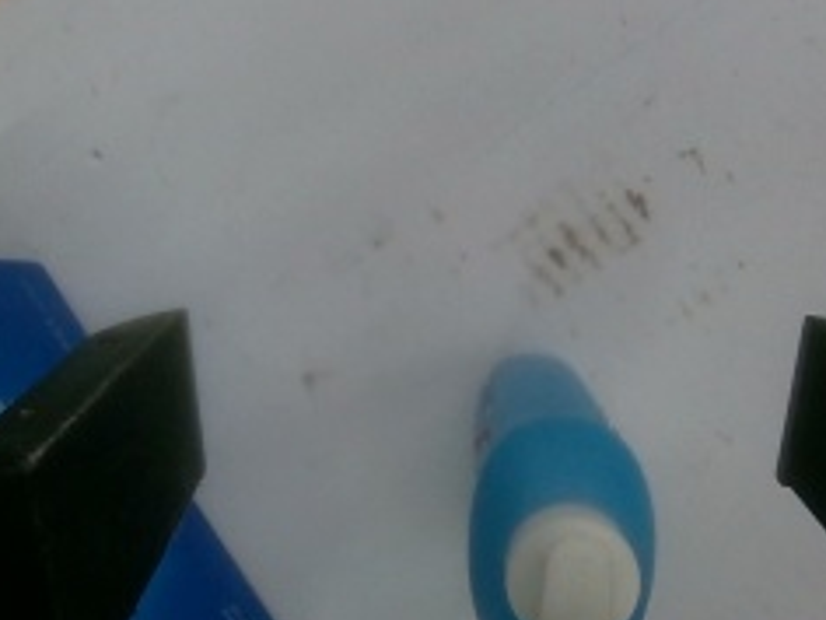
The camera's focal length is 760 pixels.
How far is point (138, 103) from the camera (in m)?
0.378
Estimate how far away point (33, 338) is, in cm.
34.1
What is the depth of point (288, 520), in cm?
38.6
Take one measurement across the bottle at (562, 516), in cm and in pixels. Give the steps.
Actual span ≈ 4.8 cm
Edge pixels: (470, 516), (649, 516)
Span in pixels = 649 − 470 = 179 px
